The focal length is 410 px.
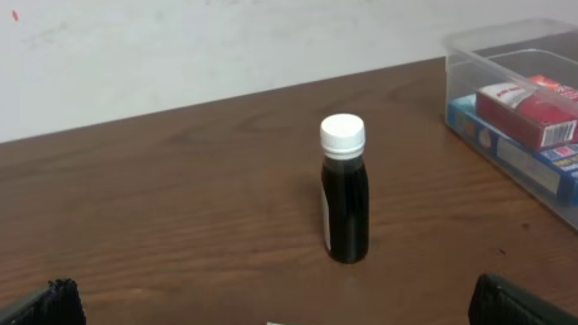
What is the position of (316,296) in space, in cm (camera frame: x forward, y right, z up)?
(30.3, 2.0, -9.7)

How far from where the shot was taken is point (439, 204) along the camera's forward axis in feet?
1.223

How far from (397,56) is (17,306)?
63.9cm

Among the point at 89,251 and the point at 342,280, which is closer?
the point at 342,280

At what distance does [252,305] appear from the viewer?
0.301 m

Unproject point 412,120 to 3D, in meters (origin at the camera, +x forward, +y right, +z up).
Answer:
(0.501, 0.148, 0.050)

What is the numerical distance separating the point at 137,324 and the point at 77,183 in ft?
0.761

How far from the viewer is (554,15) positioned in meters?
0.671

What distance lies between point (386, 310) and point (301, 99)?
35.8 cm

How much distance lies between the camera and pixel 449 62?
43.7 cm

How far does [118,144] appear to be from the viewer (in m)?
0.531

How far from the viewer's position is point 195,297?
311 mm

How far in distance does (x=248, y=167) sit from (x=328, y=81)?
9.47 inches

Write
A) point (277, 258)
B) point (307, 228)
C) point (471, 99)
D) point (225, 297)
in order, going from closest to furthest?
point (225, 297)
point (277, 258)
point (307, 228)
point (471, 99)

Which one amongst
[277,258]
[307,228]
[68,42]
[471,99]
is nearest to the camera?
[277,258]

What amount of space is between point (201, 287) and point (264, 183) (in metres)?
0.137

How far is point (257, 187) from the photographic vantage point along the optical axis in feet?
1.376

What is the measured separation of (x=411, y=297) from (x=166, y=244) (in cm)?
20.9

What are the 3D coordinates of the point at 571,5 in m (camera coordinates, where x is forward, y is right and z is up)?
(0.668, 0.449, 0.251)

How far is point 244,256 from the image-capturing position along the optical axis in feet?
1.125

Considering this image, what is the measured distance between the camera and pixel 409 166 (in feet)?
1.394

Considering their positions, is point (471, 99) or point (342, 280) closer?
point (342, 280)

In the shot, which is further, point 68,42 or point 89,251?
point 68,42
